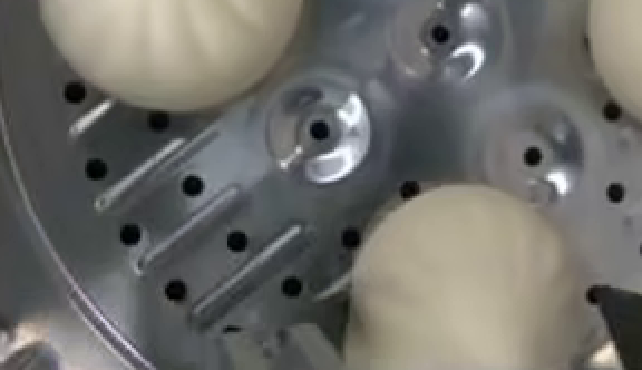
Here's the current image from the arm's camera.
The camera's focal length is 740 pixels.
point x=94, y=259 distance from lens (millimetres):
249
point x=429, y=7 distance from lens (millimetres):
241
point x=509, y=30 distance from lens (millimetres):
239
point x=284, y=174 distance from lens (millimetres):
247
point x=230, y=257 distance from lens (millimetres):
250
point x=79, y=74 distance from lens (millimetres):
248
